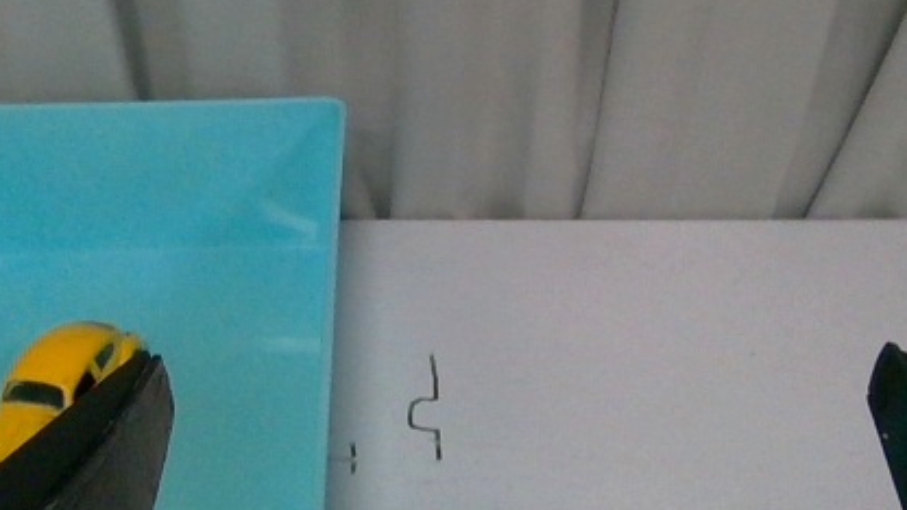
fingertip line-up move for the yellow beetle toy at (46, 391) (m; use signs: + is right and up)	[-0.18, -0.21]
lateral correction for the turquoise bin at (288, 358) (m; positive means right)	-0.08
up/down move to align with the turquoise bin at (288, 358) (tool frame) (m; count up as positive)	-0.25
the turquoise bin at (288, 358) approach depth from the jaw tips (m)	0.27
